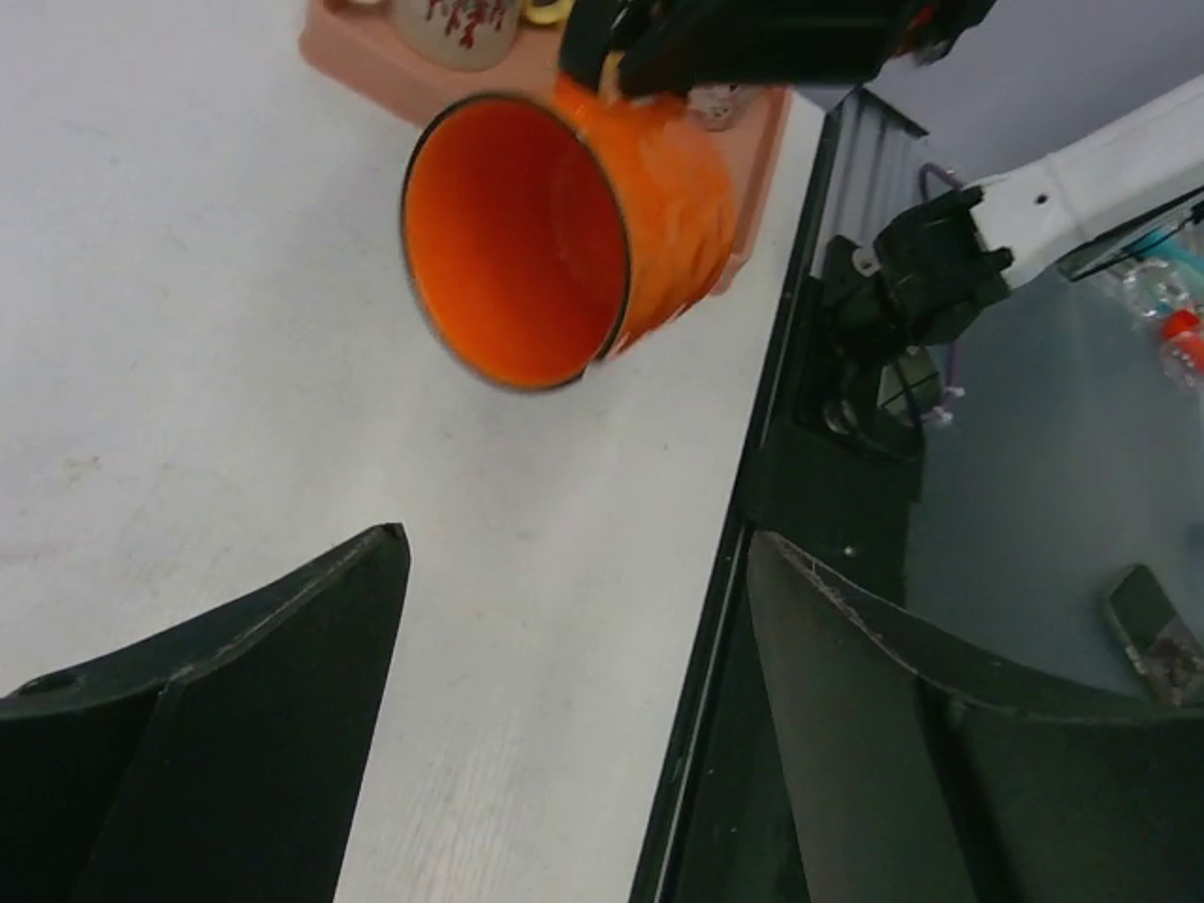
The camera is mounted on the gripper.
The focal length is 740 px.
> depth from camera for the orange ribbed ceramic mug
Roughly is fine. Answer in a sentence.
In this image, the depth of the orange ribbed ceramic mug is roughly 0.26 m.
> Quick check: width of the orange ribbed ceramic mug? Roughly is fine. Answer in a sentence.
The true width of the orange ribbed ceramic mug is 0.10 m.
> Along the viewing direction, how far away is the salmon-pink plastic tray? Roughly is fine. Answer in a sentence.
From the viewpoint of this photo, the salmon-pink plastic tray is 0.48 m away.
